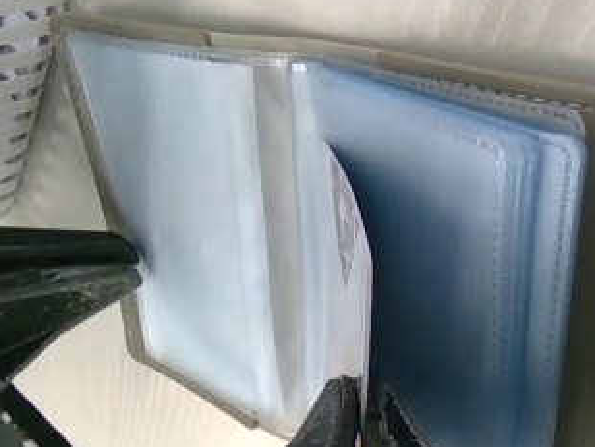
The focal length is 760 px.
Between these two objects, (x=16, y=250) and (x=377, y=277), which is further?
(x=16, y=250)

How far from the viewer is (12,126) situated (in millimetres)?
232

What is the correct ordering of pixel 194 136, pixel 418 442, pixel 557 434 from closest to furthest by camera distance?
pixel 418 442 < pixel 557 434 < pixel 194 136

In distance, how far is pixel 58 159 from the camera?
0.790ft

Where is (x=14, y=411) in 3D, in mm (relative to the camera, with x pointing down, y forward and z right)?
(83, 340, -123)

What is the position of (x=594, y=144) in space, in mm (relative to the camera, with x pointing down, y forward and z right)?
(-13, 117, 47)

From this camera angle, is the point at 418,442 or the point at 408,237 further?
the point at 408,237

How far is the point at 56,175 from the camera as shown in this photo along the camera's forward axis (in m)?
0.245

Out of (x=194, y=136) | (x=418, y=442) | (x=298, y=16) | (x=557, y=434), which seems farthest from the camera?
(x=194, y=136)

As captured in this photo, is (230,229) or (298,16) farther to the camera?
(230,229)

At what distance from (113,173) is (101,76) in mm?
27

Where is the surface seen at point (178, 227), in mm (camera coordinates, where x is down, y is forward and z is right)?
(1, 200, -30)

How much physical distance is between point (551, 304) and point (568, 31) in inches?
1.73

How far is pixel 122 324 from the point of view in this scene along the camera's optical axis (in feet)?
0.814

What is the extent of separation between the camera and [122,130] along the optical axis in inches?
7.97

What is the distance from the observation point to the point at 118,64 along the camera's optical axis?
193 mm

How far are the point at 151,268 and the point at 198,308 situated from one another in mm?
20

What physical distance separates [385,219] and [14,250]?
103 mm

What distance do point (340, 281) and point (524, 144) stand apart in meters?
0.058

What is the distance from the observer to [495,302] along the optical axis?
0.129 meters

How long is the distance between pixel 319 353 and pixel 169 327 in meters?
0.060

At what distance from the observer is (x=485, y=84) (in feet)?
0.424

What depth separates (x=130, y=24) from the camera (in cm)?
19.2
